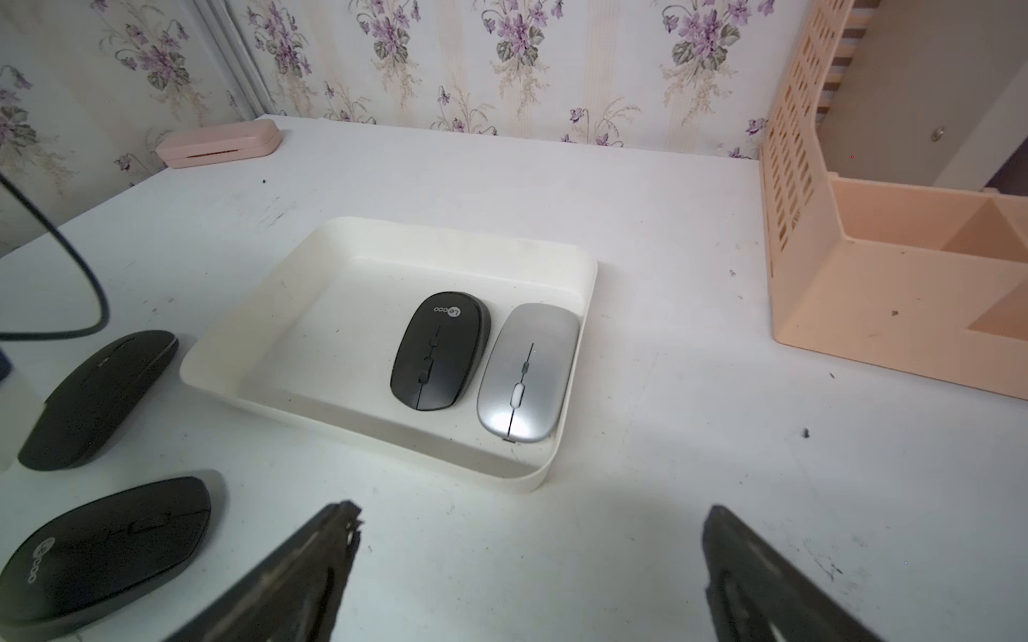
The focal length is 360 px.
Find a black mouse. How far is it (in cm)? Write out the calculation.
Pixel: (439, 351)
Edges: (413, 408), (466, 294)
Apparent size = √((466 − 413)² + (408 − 294)²) = 126 px
True size ≈ 8.8 cm
Distance from the camera = focal length × true size ÷ apparent size = 360 × 8.8 ÷ 126 = 25.1 cm
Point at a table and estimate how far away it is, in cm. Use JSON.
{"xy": [667, 444], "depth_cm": 22.8}
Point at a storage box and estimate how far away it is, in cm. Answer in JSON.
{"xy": [591, 279], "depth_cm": 29.3}
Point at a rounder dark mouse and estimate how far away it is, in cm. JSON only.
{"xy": [105, 547], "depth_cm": 19.0}
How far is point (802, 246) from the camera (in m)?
0.25
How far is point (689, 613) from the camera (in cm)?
17.5
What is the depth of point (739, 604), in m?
0.08
